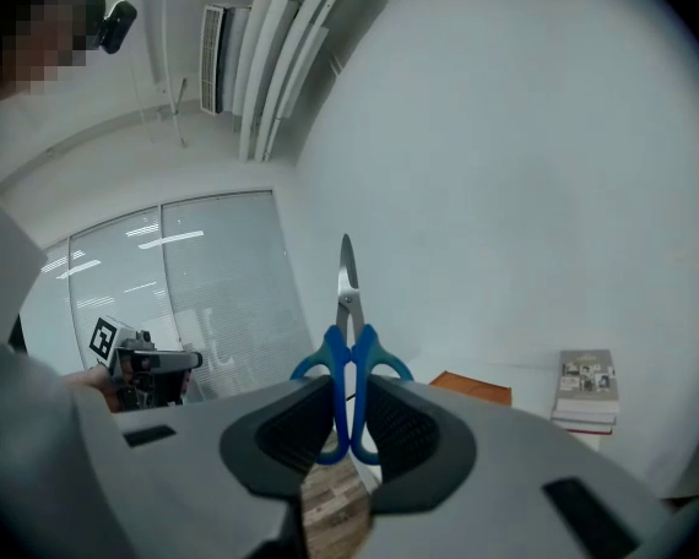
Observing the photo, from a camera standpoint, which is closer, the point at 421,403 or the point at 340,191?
the point at 421,403

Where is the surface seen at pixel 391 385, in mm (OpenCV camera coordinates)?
(23, 57, 89)

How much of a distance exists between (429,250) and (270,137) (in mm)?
1643

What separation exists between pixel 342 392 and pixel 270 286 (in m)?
1.538

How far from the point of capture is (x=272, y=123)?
3.983 feet

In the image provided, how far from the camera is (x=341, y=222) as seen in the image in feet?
4.207

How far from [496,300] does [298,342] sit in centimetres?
145.5

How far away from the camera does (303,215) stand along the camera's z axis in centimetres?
171.2

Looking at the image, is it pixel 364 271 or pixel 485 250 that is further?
pixel 364 271

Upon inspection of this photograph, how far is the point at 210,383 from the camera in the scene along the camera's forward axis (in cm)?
115.0

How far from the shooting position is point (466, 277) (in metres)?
0.636

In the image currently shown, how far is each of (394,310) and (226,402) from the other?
101.7 cm

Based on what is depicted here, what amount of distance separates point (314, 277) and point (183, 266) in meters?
1.102

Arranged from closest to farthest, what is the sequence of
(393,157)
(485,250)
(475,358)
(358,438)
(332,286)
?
(358,438)
(485,250)
(475,358)
(393,157)
(332,286)

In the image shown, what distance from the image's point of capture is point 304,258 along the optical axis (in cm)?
163.5

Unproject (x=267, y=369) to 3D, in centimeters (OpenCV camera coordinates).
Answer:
(-68.4, 75.0, 137.9)

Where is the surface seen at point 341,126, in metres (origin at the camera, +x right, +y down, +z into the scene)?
(-0.054, -1.004, 1.022)

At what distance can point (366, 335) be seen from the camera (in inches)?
4.36

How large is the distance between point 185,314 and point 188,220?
781 mm

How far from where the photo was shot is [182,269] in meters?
1.177

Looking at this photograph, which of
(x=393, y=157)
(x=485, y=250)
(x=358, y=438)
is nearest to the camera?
(x=358, y=438)

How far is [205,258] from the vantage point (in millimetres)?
1272

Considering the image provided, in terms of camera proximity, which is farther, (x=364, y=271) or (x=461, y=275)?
(x=364, y=271)
